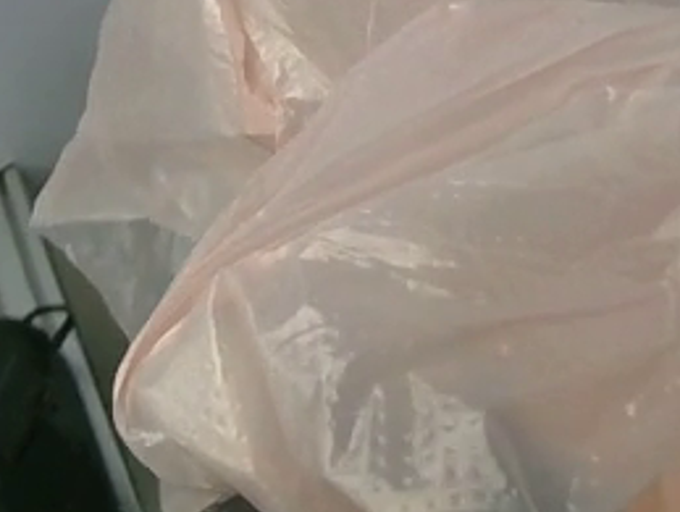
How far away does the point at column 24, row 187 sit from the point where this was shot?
84.3 cm

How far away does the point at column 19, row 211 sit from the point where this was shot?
82.2 cm

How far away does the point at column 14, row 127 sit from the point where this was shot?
85.4 cm

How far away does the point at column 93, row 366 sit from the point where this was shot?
69.9 cm

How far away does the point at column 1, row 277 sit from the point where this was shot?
78.2 cm

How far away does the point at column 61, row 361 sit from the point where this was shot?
68.1 cm

